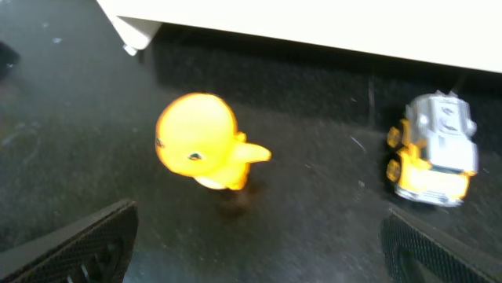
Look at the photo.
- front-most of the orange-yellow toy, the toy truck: The orange-yellow toy.
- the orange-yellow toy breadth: 6.4 centimeters.
